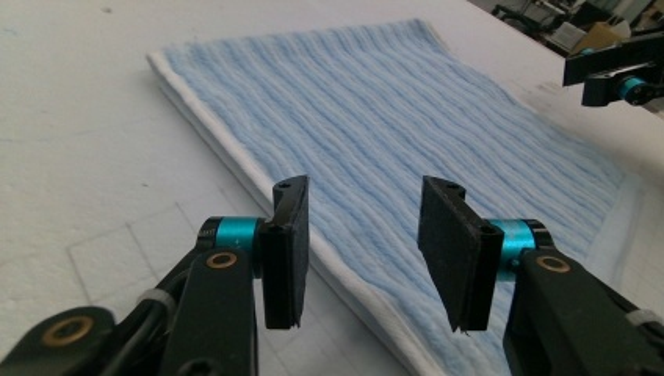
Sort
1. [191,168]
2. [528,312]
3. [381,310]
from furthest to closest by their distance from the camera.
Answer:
[191,168], [381,310], [528,312]

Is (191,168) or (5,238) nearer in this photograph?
(5,238)

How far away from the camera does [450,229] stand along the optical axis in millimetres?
84

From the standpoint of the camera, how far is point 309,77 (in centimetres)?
24.2

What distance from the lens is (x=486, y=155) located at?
0.241 metres

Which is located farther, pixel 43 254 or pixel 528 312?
pixel 43 254

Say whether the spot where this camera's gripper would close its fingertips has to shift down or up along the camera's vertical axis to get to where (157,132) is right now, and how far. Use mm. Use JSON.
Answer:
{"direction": "up", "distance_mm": 35}

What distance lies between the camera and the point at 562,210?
22.4 centimetres

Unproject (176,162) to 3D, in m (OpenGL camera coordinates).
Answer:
(-0.073, 0.012, -0.158)

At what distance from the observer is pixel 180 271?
72 millimetres

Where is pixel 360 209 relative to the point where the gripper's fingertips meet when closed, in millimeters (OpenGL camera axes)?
(5, -3, -55)

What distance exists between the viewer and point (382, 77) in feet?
0.899

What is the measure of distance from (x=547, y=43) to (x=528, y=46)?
311.7 centimetres

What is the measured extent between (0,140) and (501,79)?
0.394 metres

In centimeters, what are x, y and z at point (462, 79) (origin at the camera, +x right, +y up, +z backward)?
(12.3, 10.3, -32.0)

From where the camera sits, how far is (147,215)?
5.34 inches

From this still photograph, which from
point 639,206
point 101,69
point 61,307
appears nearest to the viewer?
point 61,307

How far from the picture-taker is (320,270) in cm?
14.0

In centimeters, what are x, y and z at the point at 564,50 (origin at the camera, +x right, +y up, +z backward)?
(196.0, 115.7, -284.5)

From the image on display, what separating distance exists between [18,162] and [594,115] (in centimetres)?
47.7

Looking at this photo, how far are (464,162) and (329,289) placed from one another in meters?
0.139

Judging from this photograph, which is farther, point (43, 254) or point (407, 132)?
point (407, 132)

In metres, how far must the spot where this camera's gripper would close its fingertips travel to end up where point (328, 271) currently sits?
0.038

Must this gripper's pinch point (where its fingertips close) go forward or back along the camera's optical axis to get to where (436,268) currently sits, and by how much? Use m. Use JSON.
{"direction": "back", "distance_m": 0.020}

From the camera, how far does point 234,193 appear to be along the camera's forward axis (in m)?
0.156

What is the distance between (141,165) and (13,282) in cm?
6.2

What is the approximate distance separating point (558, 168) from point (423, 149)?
12.1 centimetres
